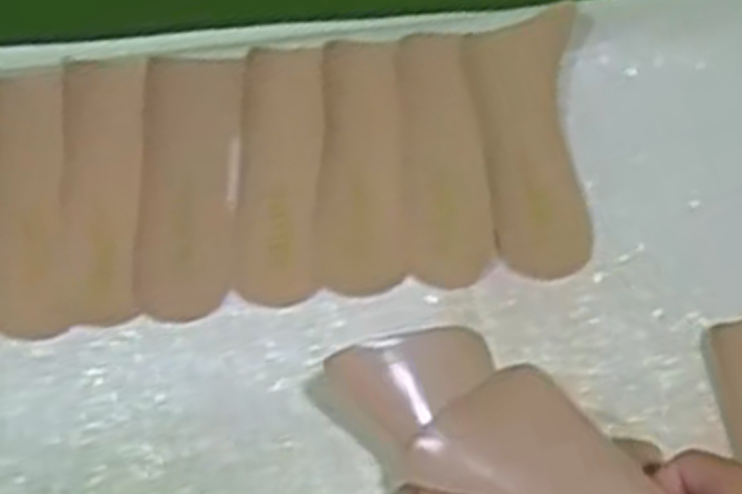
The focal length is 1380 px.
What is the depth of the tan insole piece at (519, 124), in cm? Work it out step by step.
Endpoints: (523, 20), (542, 279)
Actual size ≈ 12.9 cm
Size in the image = sqrt((542 - 523)^2 + (279 - 20)^2) = 260 px
Distance = focal length * actual size / size in the image = 1380 * 12.9 / 260 = 68.5 cm
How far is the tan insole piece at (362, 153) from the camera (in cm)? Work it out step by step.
Endpoints: (353, 42), (363, 294)
Actual size ≈ 12.4 cm
Size in the image = sqrt((363 - 353)^2 + (294 - 42)^2) = 252 px
Distance = focal length * actual size / size in the image = 1380 * 12.4 / 252 = 67.9 cm
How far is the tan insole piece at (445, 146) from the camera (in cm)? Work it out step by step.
Endpoints: (434, 34), (455, 288)
Actual size ≈ 12.6 cm
Size in the image = sqrt((455 - 434)^2 + (288 - 34)^2) = 255 px
Distance = focal length * actual size / size in the image = 1380 * 12.6 / 255 = 68.2 cm
